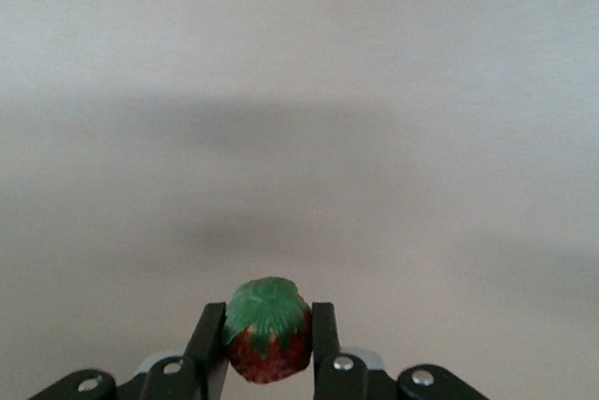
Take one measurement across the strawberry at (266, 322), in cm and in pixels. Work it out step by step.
Physical size: about 3.2 cm
Edge pixels: (266, 278), (266, 382)
Apparent size = 382 - 278 = 104 px
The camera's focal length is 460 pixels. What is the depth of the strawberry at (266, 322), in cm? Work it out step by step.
Depth = focal length * physical size / apparent size = 460 * 3.2 / 104 = 14.2 cm
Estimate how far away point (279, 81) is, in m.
0.300
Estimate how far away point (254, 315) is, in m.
0.143
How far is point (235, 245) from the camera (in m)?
0.323
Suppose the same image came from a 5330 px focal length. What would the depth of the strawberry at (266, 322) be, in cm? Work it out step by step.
Depth = focal length * physical size / apparent size = 5330 * 3.2 / 104 = 164.0 cm
